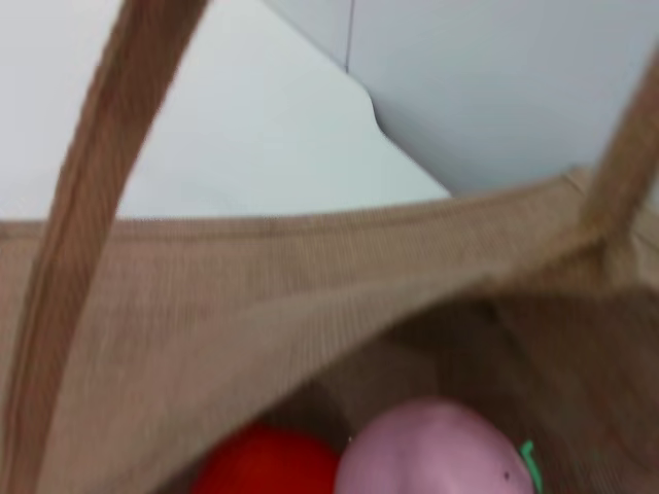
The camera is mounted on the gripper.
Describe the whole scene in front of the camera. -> The view looks into an open brown fabric bag with strap-like handles rising on the left and right. A rounded red object and a rounded pinkish-purple object with a bit of green beside it sit inside at the bottom. Behind the bag are smooth white and pale grey surfaces.
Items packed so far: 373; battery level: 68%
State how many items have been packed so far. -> So far, 373 items have been packed.
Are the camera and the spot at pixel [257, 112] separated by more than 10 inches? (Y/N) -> Y
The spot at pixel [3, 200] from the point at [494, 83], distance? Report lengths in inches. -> ~14 inches
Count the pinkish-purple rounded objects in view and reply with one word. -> One
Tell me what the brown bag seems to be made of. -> It seems to be made of a coarse woven fabric, like burlap.
